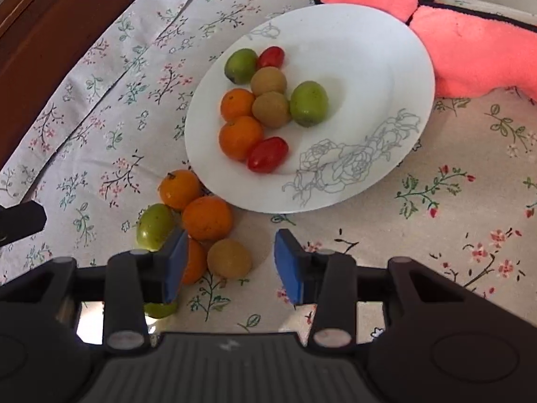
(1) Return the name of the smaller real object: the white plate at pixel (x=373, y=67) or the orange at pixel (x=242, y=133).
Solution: The orange.
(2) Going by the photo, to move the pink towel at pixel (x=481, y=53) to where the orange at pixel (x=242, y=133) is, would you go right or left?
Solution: Left.
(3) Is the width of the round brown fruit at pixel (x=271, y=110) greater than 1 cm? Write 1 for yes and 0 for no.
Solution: 1
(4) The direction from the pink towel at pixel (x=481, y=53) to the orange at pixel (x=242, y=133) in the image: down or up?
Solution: Down.
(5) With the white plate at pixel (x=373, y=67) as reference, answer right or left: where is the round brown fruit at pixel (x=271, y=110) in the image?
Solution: Left.
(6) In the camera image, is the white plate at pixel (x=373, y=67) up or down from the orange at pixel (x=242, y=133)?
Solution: Up.
